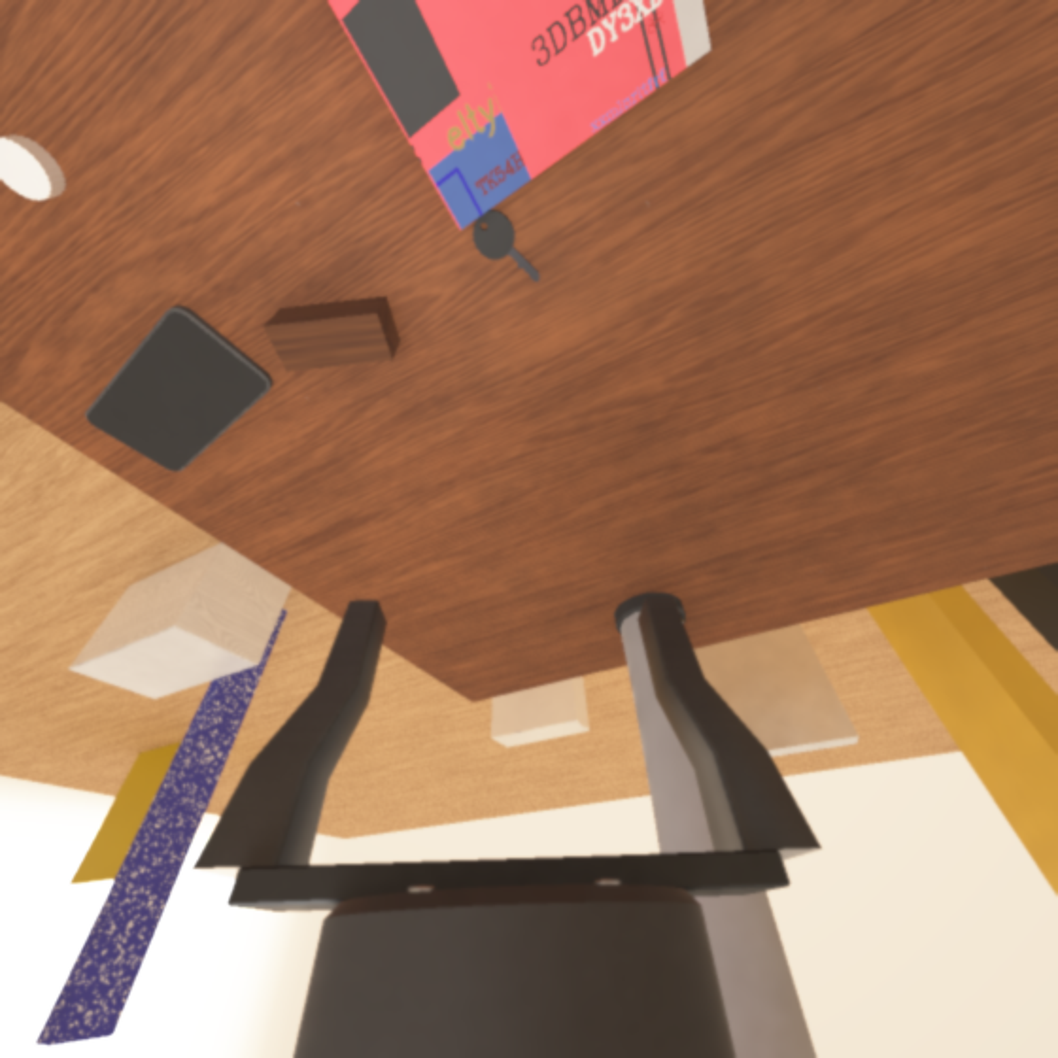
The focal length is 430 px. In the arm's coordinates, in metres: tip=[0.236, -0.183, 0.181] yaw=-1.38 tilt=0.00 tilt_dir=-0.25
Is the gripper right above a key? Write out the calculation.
Key: at (499, 240)
Going straight down, the gripper lands at: (511, 321)
Error right in the image ≈ -0.007 m
Error up in the image ≈ 0.048 m
Image right, in the arm's axes = (cos(yaw), sin(yaw)) = (cos(-1.38), sin(-1.38)) = (0.190, -0.982)
Image up, in the arm's axes = (-sin(yaw), cos(yaw)) = (0.982, 0.190)
Move = error right × image right + error up × image up = -0.007 × (0.190, -0.982) + 0.048 × (0.982, 0.190) = (0.046, 0.016) m
New position = tip + move = (0.236, -0.183) + (0.046, 0.016) = (0.282, -0.167) m
Distance to move = √(0.046² + 0.016²) = 0.049 m
Lined up (within 0.02 m)? 0.049 ≥ 0.02, so no
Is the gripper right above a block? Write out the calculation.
Block: at (333, 333)
Going straight down, the gripper lands at: (511, 321)
Error right in the image ≈ -0.113 m
Error up in the image ≈ 0.001 m
Image right, in the arm's axes = (cos(yaw), sin(yaw)) = (cos(-1.38), sin(-1.38)) = (0.190, -0.982)
Image up, in the arm's axes = (-sin(yaw), cos(yaw)) = (0.982, 0.190)
Move = error right × image right + error up × image up = -0.113 × (0.190, -0.982) + 0.001 × (0.982, 0.190) = (-0.020, 0.111) m
New position = tip + move = (0.236, -0.183) + (-0.020, 0.111) = (0.216, -0.072) m
Distance to move = √((-0.020)² + 0.111²) = 0.113 m
Lined up (within 0.02 m)? 0.113 ≥ 0.02, so no
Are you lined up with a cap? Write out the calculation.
Cap: at (29, 169)
Going straight down, the gripper lands at: (511, 321)
Error right in the image ≈ -0.252 m
Error up in the image ≈ 0.077 m
Image right, in the arm's axes = (cos(yaw), sin(yaw)) = (cos(-1.38), sin(-1.38)) = (0.190, -0.982)
Image up, in the arm's axes = (-sin(yaw), cos(yaw)) = (0.982, 0.190)
Move = error right × image right + error up × image up = -0.252 × (0.190, -0.982) + 0.077 × (0.982, 0.190) = (0.028, 0.262) m
New position = tip + move = (0.236, -0.183) + (0.028, 0.262) = (0.264, 0.079) m
Distance to move = √(0.028² + 0.262²) = 0.263 m
Lined up (within 0.02 m)? 0.263 ≥ 0.02, so no
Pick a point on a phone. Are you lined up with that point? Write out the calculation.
Phone: at (178, 392)
Going straight down, the gripper lands at: (511, 321)
Error right in the image ≈ -0.248 m
Error up in the image ≈ -0.052 m
Image right, in the arm's axes = (cos(yaw), sin(yaw)) = (cos(-1.38), sin(-1.38)) = (0.190, -0.982)
Image up, in the arm's axes = (-sin(yaw), cos(yaw)) = (0.982, 0.190)
Move = error right × image right + error up × image up = -0.248 × (0.190, -0.982) + (-0.052) × (0.982, 0.190) = (-0.098, 0.234) m
New position = tip + move = (0.236, -0.183) + (-0.098, 0.234) = (0.138, 0.051) m
Distance to move = √((-0.098)² + 0.234²) = 0.254 m
Lined up (within 0.02 m)? 0.254 ≥ 0.02, so no
